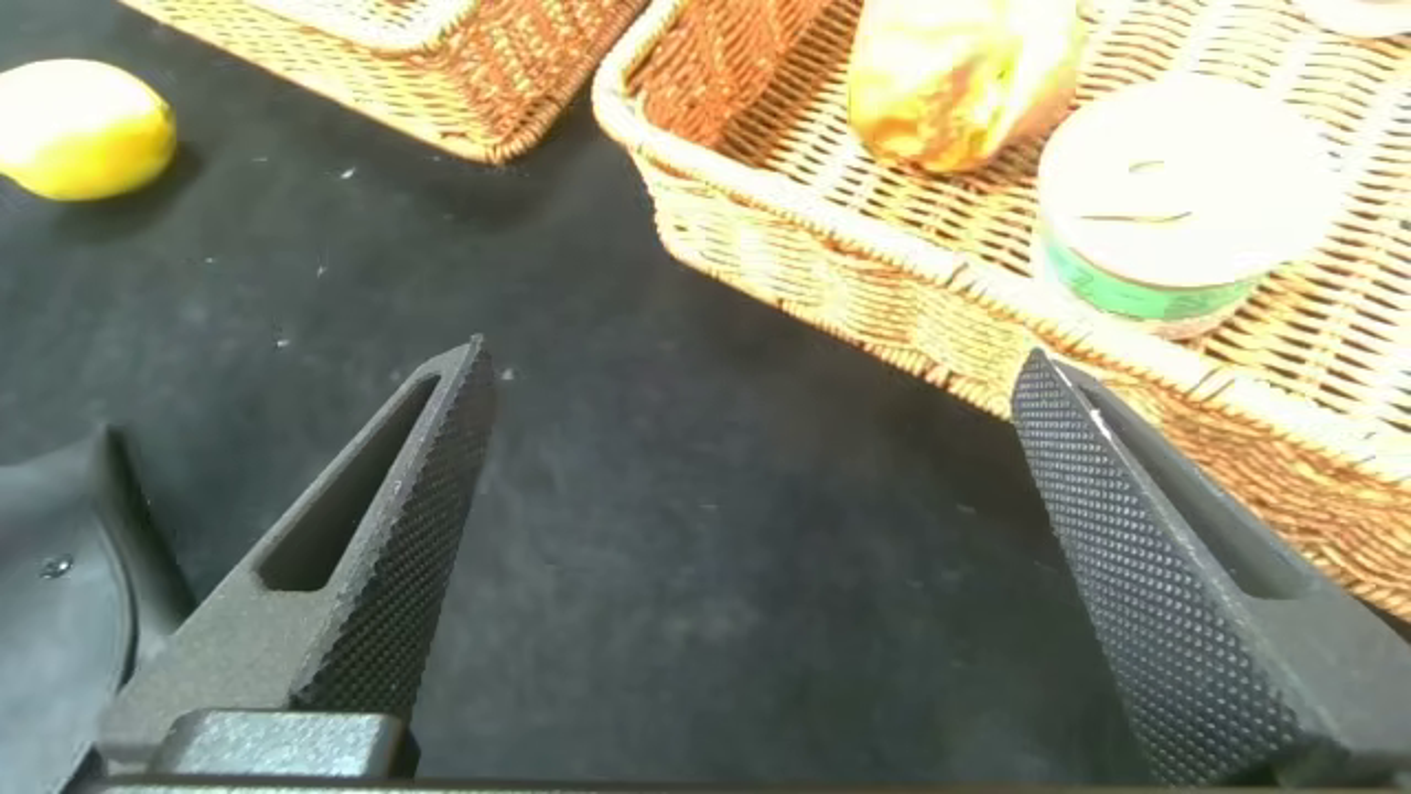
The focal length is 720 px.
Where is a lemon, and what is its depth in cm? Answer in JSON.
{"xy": [84, 117], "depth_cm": 34.9}
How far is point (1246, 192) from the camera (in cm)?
18.1
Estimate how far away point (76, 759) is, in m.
0.219
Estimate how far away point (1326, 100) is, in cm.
22.9
